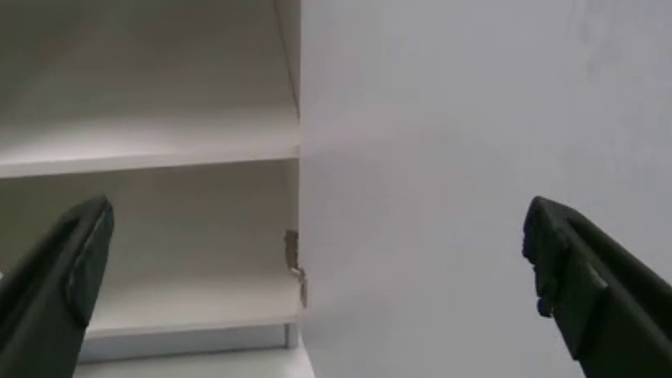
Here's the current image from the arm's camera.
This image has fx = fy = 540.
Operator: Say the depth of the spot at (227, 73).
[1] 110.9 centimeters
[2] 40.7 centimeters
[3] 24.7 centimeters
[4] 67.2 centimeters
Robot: [4]
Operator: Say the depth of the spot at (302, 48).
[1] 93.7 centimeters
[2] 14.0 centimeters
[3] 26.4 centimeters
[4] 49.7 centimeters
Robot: [4]
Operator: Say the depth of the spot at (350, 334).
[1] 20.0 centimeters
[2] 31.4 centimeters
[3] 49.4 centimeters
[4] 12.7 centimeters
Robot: [3]
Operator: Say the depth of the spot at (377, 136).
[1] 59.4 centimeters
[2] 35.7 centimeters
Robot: [2]
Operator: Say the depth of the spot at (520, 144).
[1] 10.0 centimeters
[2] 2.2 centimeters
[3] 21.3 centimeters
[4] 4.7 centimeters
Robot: [3]
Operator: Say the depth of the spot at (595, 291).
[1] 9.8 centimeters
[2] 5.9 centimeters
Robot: [1]
